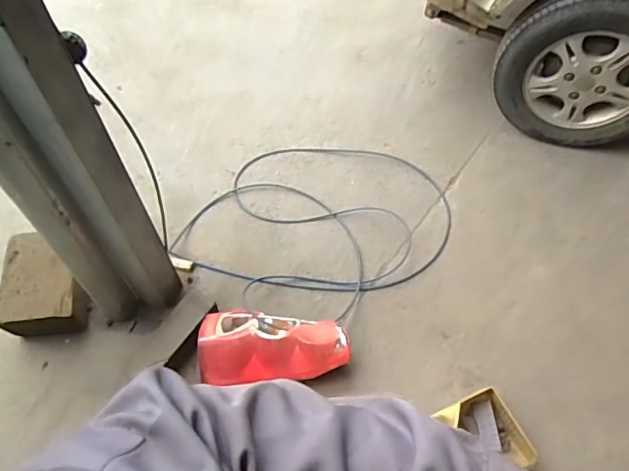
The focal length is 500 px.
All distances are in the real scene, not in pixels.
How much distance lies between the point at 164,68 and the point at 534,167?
1.686 meters

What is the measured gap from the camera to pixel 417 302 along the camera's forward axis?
5.017 feet

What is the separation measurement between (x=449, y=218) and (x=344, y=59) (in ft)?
3.305

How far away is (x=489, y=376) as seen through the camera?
1377mm

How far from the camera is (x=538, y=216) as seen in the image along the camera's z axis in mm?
1707

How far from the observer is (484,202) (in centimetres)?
173.2

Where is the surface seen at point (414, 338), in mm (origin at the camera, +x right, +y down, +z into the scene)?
(294, 301, 1456)

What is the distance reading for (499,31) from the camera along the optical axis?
1811mm

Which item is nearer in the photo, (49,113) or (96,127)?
(49,113)

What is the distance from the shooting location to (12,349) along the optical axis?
60.01 inches

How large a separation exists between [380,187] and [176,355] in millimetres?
907

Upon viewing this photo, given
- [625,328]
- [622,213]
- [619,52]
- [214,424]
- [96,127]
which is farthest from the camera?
[622,213]

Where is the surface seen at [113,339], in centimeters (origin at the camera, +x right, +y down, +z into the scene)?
(-61.3, 31.6, 151.9)

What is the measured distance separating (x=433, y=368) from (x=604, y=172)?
1.016 m

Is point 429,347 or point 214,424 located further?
point 429,347

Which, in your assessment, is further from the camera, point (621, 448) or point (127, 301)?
point (127, 301)

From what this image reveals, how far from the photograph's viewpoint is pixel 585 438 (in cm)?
124.7

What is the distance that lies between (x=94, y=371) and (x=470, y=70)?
1.903 metres

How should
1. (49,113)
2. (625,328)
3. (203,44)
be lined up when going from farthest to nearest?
(203,44) → (625,328) → (49,113)

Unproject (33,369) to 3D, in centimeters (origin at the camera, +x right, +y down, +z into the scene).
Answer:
(-80.0, 38.3, 141.6)

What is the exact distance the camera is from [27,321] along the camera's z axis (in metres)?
1.422

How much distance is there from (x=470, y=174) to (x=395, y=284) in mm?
552

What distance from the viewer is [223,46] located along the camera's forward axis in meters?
2.423
